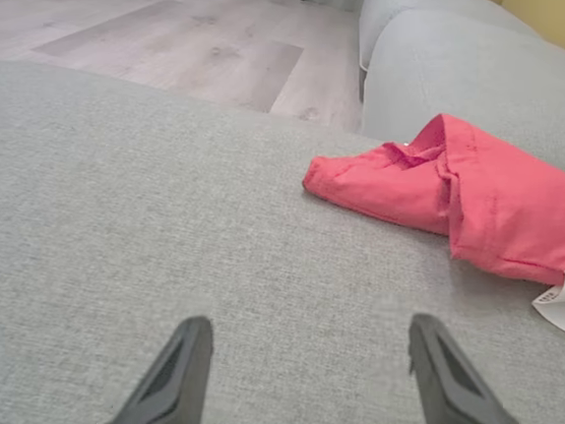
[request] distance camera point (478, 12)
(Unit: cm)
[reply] 166.9 cm
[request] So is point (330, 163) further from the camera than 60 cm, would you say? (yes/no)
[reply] no
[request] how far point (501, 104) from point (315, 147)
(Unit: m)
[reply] 0.431 m
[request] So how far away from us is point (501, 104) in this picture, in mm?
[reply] 675 mm
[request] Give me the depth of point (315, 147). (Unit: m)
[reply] 0.352 m
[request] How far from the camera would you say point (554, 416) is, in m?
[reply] 0.169 m
